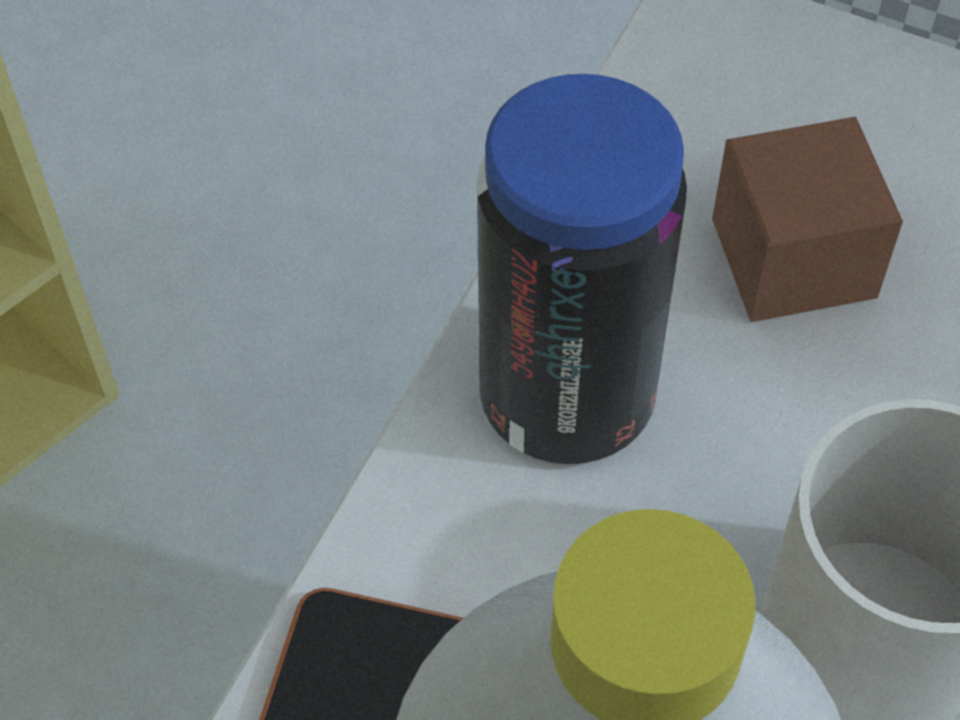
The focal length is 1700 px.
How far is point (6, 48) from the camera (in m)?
1.924
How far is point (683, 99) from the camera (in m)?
0.718
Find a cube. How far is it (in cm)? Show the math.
Position in the image: (805, 218)
Opposite edges: (790, 128), (824, 308)
Apparent span = √((824 − 790)² + (308 − 128)²) = 183 px
Physical span ≈ 7.0 cm
Depth = focal length × physical span / apparent span = 1700 × 7.0 / 183 = 65.0 cm
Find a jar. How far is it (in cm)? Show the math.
Position in the image: (576, 264)
Opposite edges: (478, 268), (675, 268)
Apparent span = 675 − 478 = 197 px
Physical span ≈ 6.3 cm
Depth = focal length × physical span / apparent span = 1700 × 6.3 / 197 = 54.4 cm
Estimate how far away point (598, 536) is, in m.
0.259
